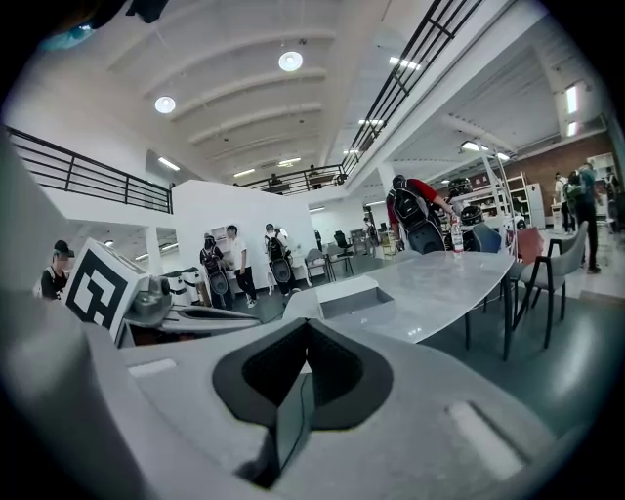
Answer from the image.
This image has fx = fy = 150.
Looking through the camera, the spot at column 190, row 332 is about 0.10 meters away.
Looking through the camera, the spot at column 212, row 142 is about 4.69 meters away.
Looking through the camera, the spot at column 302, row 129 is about 5.34 meters away.
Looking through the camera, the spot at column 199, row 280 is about 3.22 meters away.
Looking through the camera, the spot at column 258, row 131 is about 4.97 meters away.
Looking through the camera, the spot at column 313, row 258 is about 3.57 meters away.
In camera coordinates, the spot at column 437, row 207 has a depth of 1.24 meters.
